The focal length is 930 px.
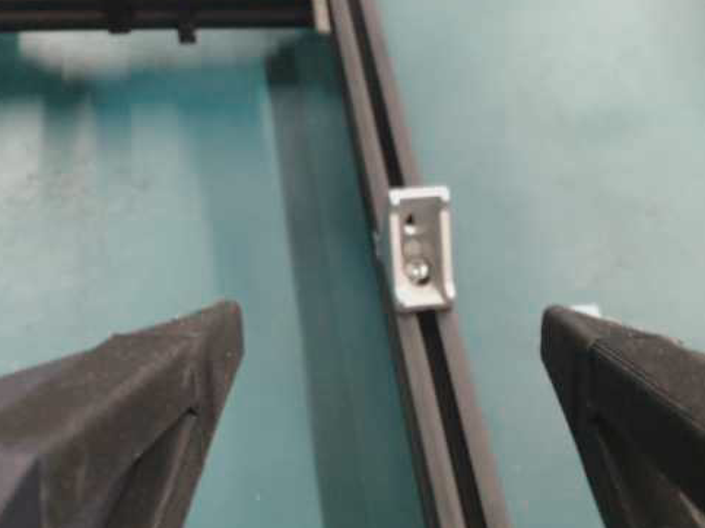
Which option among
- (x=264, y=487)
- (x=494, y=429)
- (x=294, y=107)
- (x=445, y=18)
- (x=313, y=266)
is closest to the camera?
(x=264, y=487)

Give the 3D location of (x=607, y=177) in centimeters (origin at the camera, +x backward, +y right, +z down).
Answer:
(-38.9, 10.7, -3.7)

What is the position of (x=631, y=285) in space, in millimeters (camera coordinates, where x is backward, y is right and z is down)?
(-350, 106, 8)

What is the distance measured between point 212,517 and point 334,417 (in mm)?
51

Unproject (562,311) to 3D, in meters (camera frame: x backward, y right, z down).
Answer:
(-0.156, 0.035, 0.008)

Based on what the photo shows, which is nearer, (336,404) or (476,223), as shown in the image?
(336,404)

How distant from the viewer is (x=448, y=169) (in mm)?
385

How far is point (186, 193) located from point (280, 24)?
0.317 ft

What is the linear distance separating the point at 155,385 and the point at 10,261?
0.759 feet

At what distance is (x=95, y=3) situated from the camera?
387 mm

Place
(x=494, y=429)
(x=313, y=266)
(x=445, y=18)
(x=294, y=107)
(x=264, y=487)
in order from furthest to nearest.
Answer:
(x=445, y=18)
(x=294, y=107)
(x=313, y=266)
(x=494, y=429)
(x=264, y=487)

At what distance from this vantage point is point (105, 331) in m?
0.318

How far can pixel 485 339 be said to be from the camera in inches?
12.95

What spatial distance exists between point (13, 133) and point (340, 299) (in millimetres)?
153

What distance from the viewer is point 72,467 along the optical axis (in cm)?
10.1

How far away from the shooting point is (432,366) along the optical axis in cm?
28.1

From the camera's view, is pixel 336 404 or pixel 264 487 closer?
pixel 264 487

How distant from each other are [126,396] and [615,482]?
0.230ft

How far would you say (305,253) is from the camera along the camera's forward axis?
348 millimetres

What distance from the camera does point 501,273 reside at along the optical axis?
350mm

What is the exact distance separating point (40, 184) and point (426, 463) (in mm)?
195

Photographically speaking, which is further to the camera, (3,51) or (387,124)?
(3,51)

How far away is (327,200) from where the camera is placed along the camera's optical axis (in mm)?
366
